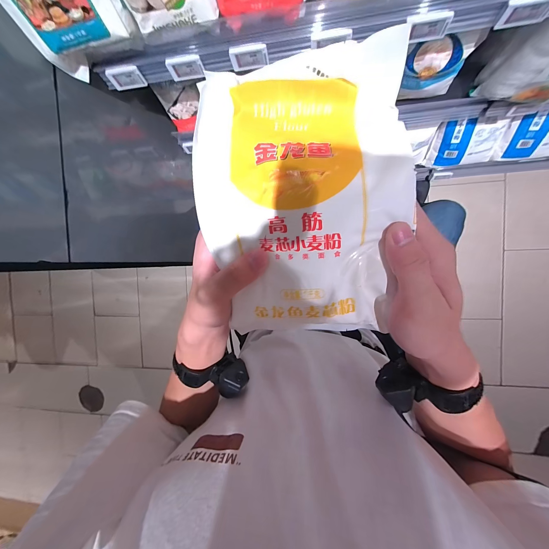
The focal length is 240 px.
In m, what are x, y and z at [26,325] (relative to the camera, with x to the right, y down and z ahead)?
(-1.475, 0.305, 1.424)

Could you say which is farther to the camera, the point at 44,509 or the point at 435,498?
the point at 44,509

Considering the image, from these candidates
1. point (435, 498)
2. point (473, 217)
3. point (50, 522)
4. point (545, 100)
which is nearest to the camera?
point (435, 498)

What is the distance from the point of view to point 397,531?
0.558 feet

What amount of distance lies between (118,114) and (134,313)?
39.33 inches

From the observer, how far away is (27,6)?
0.348 metres

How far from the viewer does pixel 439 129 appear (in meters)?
0.795

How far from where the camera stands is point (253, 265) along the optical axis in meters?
0.192

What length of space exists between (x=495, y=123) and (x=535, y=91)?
0.215 meters

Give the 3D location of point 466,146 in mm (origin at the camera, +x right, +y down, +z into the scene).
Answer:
(633, -422, 789)

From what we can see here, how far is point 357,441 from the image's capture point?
0.235m

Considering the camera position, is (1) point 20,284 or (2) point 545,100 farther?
(1) point 20,284

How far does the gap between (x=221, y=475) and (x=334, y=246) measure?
215 millimetres

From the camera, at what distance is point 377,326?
0.702 ft

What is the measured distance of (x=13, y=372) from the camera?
1.440 meters

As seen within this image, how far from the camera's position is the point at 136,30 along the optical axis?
411 mm

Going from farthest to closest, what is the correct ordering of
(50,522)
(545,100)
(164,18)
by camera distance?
(545,100) > (164,18) > (50,522)

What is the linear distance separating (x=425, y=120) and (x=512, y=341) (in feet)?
4.051

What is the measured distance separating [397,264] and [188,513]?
24.6 centimetres

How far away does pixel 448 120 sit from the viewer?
0.749 m

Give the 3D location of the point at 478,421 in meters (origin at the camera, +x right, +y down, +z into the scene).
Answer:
(0.228, 0.164, 0.268)

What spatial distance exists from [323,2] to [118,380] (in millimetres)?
1737

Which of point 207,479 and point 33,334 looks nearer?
point 207,479
